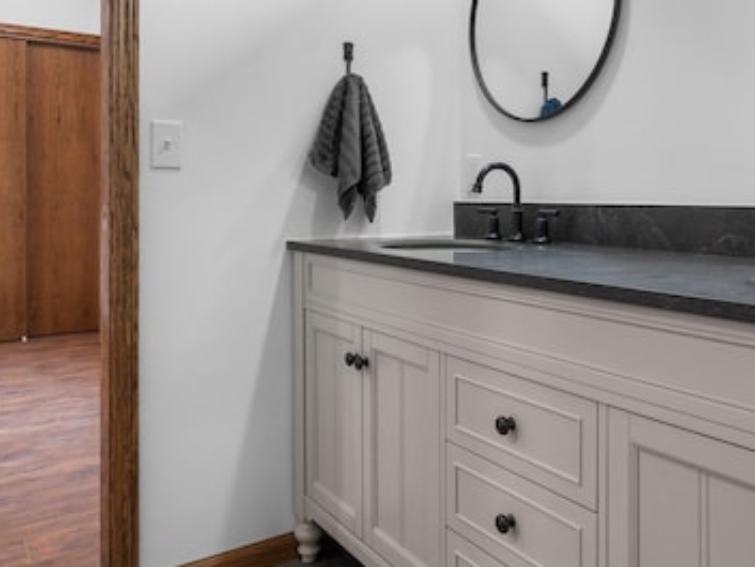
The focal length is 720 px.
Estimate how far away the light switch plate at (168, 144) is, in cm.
179.5
